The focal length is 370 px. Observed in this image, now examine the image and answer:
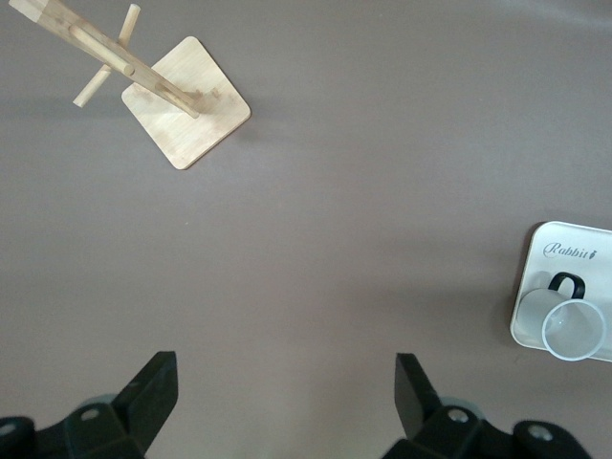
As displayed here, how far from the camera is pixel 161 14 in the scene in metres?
0.60

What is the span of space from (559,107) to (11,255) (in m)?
0.97

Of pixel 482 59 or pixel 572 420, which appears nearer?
pixel 482 59

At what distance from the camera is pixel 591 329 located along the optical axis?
0.57 m

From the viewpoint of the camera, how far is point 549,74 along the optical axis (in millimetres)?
595

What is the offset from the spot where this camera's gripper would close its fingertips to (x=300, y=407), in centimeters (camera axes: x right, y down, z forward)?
(-0.5, 25.4, 50.5)

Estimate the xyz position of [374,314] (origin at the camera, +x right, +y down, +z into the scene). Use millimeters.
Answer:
(114, 141, 646)

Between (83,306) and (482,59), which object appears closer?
(482,59)

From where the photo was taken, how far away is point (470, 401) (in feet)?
2.16

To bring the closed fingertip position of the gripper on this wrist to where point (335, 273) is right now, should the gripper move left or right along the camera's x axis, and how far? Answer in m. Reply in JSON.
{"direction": "right", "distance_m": 0.055}

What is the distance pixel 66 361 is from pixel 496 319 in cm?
77.8

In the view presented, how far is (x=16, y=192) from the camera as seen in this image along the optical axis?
643mm

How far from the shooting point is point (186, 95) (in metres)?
0.60

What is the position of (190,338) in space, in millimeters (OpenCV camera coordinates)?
(-212, 187, 662)

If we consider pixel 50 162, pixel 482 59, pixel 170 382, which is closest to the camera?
pixel 170 382

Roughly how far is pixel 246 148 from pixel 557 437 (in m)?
0.59

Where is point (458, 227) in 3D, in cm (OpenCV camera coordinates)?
(25.3, -1.1, 62.7)

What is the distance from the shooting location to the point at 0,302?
665mm

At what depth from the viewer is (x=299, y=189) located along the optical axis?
2.060 ft

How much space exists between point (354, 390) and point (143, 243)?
0.46m

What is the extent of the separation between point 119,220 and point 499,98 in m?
0.68

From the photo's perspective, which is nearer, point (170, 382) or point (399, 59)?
point (170, 382)

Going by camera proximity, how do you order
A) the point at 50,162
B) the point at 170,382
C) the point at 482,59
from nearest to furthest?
the point at 170,382 < the point at 482,59 < the point at 50,162

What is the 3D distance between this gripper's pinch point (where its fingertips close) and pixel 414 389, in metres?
0.06

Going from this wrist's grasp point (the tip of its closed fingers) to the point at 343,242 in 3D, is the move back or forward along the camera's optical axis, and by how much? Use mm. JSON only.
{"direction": "forward", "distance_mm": 471}

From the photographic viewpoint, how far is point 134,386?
120 mm

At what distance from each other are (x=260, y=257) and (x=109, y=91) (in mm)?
380
